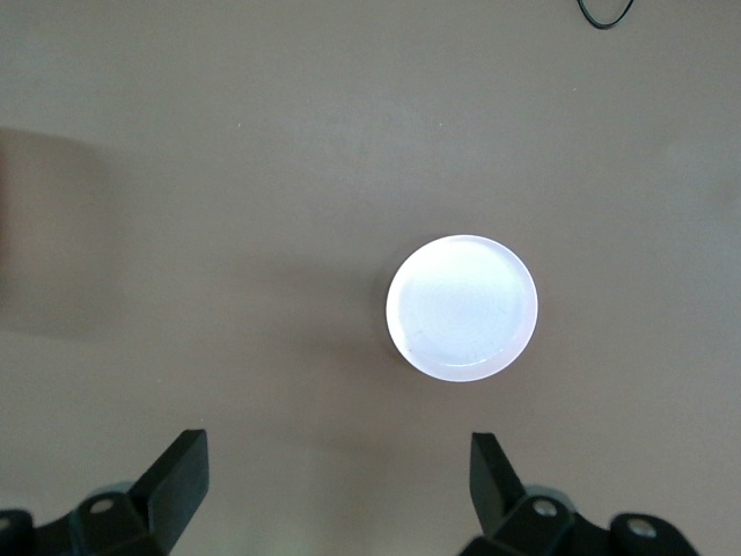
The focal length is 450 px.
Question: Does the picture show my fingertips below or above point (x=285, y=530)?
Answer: Above

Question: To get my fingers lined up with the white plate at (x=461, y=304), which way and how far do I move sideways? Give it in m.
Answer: Right by 0.125 m

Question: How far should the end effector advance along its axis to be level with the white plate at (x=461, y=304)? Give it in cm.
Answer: About 39.9 cm

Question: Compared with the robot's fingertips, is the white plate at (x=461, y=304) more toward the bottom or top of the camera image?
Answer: Top

